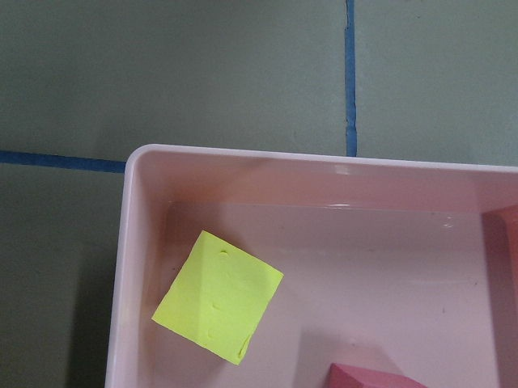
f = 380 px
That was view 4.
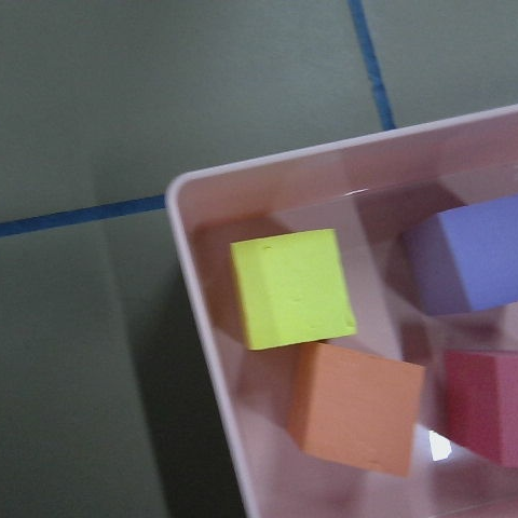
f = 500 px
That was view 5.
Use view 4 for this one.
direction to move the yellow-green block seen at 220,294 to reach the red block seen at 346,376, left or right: right
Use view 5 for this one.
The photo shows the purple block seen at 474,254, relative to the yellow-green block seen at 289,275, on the right.
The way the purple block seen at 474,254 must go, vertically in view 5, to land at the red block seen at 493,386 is down.
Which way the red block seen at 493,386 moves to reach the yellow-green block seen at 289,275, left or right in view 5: left.
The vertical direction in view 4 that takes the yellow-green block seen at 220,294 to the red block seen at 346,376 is down.
